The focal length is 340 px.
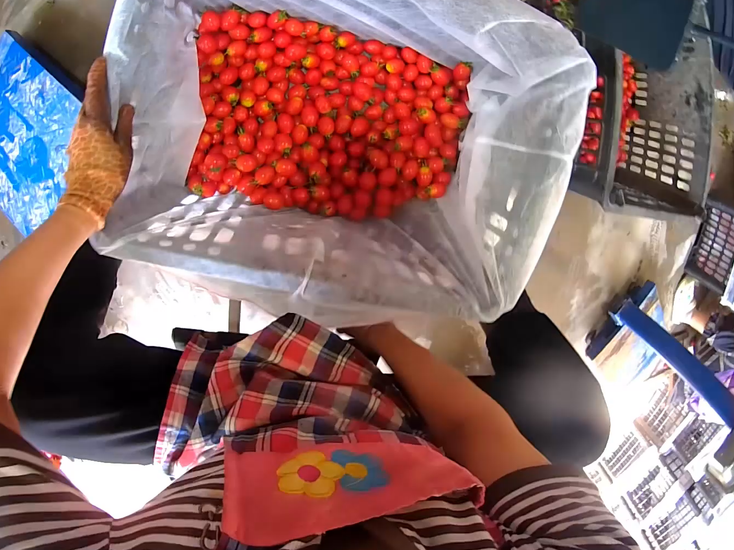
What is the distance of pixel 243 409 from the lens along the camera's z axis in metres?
0.29

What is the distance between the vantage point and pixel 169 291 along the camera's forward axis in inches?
23.10

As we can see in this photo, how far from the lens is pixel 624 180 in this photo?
566 mm

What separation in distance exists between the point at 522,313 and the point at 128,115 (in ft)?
1.86

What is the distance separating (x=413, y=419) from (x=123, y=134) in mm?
418

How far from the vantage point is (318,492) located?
16.8 centimetres

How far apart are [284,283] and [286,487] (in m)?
0.19

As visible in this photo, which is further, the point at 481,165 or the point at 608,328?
the point at 608,328

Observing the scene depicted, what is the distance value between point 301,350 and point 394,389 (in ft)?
0.38

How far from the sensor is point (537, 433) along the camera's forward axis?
0.37 meters

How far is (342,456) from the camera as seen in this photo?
0.678ft

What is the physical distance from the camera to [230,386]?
0.30m

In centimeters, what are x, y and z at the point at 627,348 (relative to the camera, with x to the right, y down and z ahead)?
(81.9, 23.6, 80.6)

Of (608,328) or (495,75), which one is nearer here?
(495,75)

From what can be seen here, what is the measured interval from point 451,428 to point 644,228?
34.19 inches

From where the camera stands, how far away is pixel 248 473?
174 millimetres

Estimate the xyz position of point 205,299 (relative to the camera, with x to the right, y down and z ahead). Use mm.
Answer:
(-320, 50, 613)

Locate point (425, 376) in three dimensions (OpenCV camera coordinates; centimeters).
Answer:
(6.6, 11.4, 36.2)

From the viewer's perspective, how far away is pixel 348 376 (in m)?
0.36

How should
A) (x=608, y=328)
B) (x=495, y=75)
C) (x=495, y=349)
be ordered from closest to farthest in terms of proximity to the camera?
(x=495, y=75)
(x=495, y=349)
(x=608, y=328)

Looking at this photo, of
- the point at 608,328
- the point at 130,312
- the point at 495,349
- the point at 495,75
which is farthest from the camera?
the point at 608,328

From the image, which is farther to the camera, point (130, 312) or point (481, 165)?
point (130, 312)

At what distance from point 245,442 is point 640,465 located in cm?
202.4
